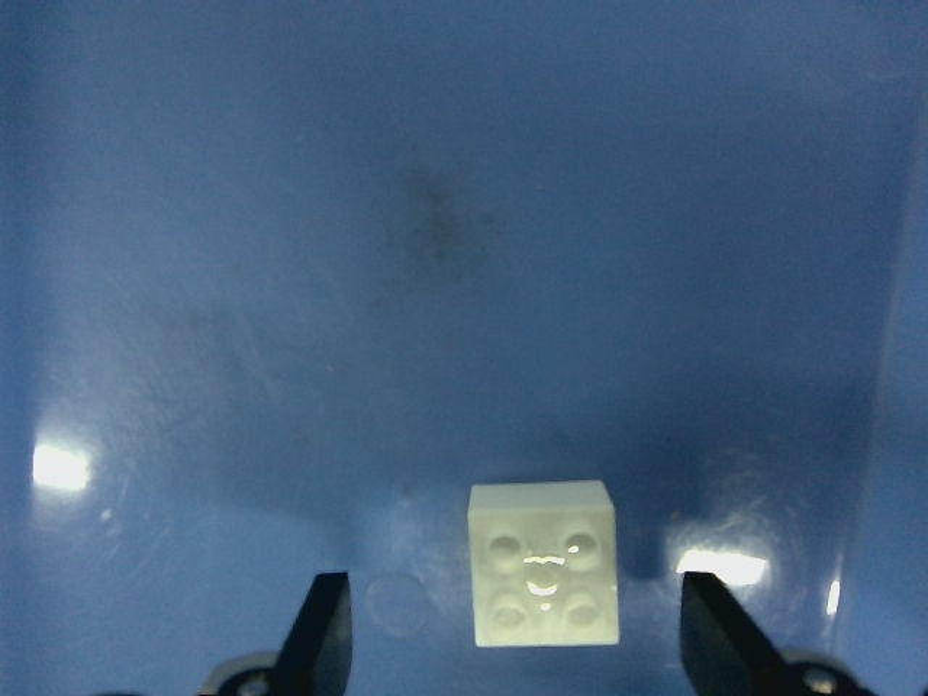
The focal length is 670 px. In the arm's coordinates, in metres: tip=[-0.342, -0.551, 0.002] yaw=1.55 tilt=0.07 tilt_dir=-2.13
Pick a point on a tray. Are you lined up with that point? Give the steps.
Tray: at (435, 218)
Spot straight below the gripper: (519, 591)
Offset right in the picture: about -0.018 m
Offset up in the picture: about 0.089 m
Picture right, in the arm's axes = (cos(yaw), sin(yaw)) = (cos(1.55), sin(1.55)) = (0.021, 1.000)
Picture up, in the arm's axes = (-sin(yaw), cos(yaw)) = (-1.000, 0.021)
Move = offset right * picture right + offset up * picture up = -0.018 * (0.021, 1.000) + 0.089 * (-1.000, 0.021) = (-0.089, -0.016) m
Target = tip + move = (-0.342, -0.551) + (-0.089, -0.016) = (-0.431, -0.567) m
Length of the move = sqrt((-0.089)^2 + (-0.016)^2) = 0.090 m
Lined up (within 0.02 m)? 0.090 >= 0.02, so no
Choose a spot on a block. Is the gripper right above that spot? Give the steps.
Block: at (544, 561)
Spot straight below the gripper: (519, 591)
Offset right in the picture: about 0.006 m
Offset up in the picture: about 0.011 m
Picture right, in the arm's axes = (cos(yaw), sin(yaw)) = (cos(1.55), sin(1.55)) = (0.021, 1.000)
Picture up, in the arm's axes = (-sin(yaw), cos(yaw)) = (-1.000, 0.021)
Move = offset right * picture right + offset up * picture up = 0.006 * (0.021, 1.000) + 0.011 * (-1.000, 0.021) = (-0.011, 0.006) m
Target = tip + move = (-0.342, -0.551) + (-0.011, 0.006) = (-0.353, -0.545) m
Length of the move = sqrt((-0.011)^2 + 0.006^2) = 0.013 m
Lined up (within 0.02 m)? 0.013 < 0.02, so yes
